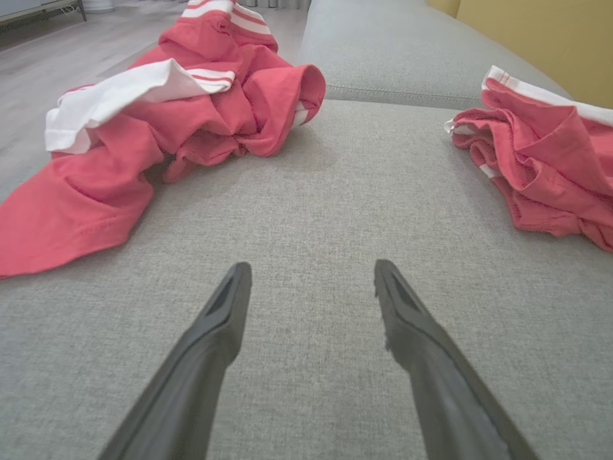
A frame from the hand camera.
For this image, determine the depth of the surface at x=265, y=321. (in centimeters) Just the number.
15.7
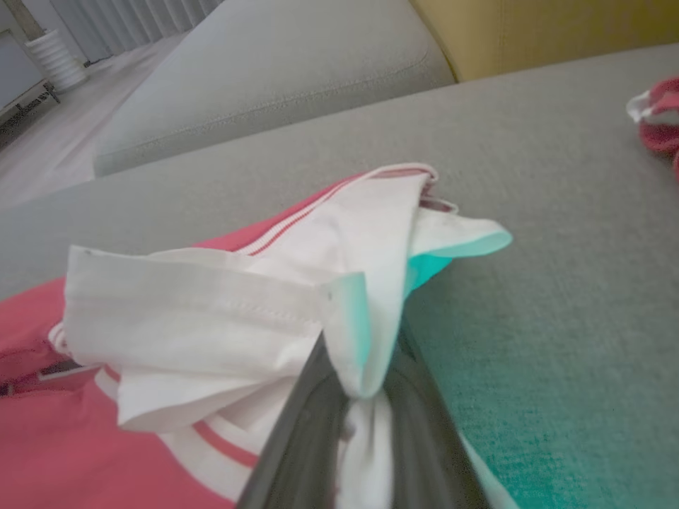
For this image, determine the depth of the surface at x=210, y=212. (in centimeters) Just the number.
22.8
